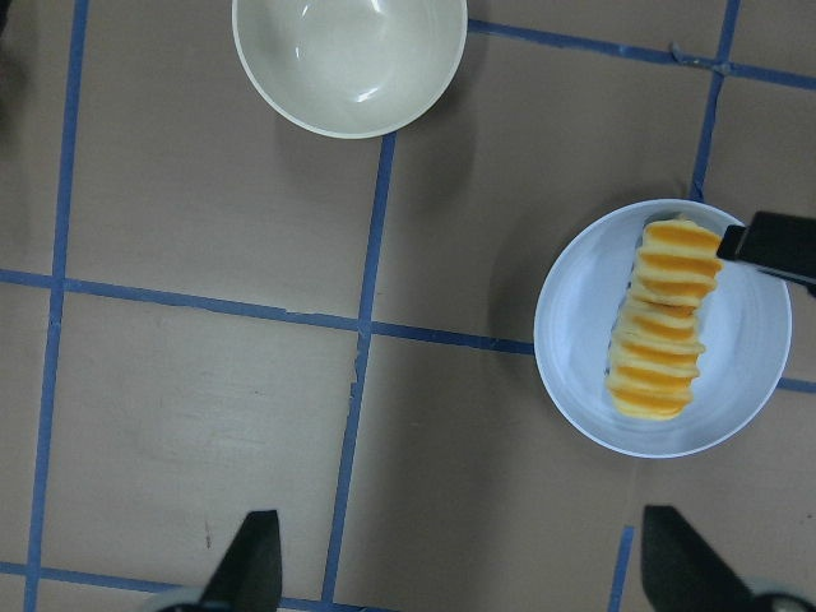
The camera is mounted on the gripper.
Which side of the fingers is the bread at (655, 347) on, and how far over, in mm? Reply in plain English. The lateral move that lines the hand up with the bread at (655, 347) is 165 millimetres right.
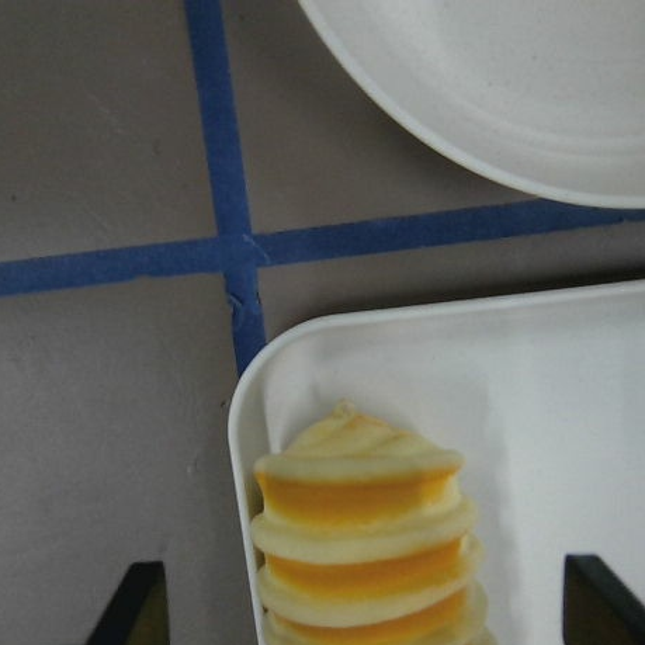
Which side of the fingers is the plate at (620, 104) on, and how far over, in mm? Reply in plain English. The lateral move that lines the hand up with the plate at (620, 104) is 75 millimetres right.
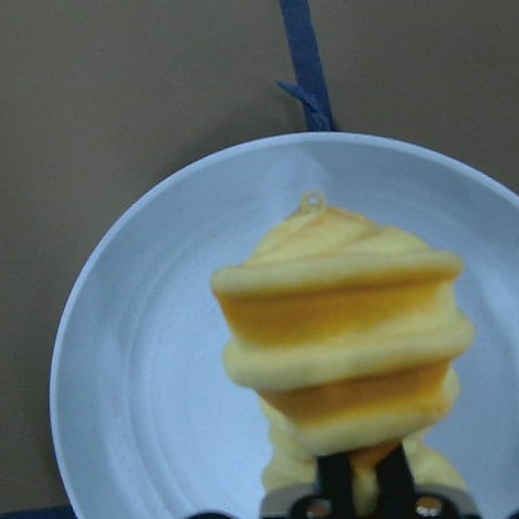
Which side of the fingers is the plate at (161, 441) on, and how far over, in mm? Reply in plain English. The lateral move that lines the hand up with the plate at (161, 441) is 73 millimetres left.
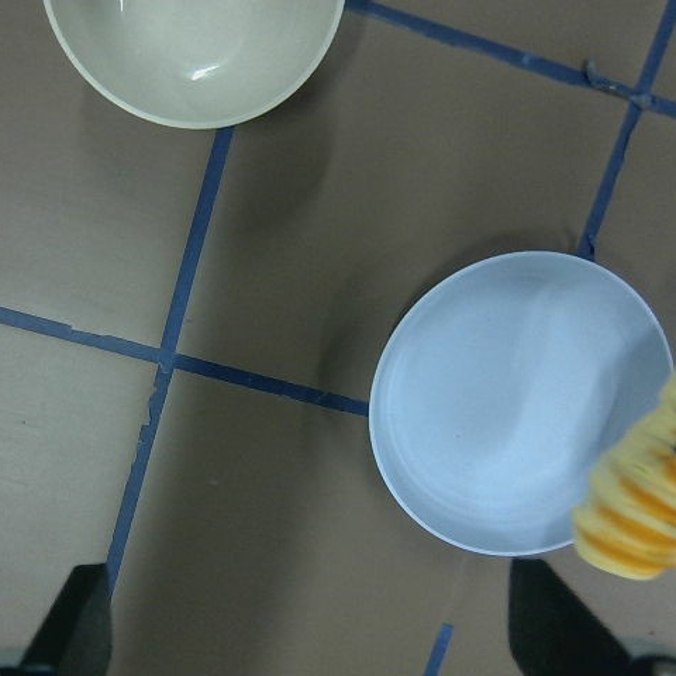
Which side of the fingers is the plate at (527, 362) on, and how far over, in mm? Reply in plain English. The lateral move that lines the hand up with the plate at (527, 362) is 169 millimetres right.
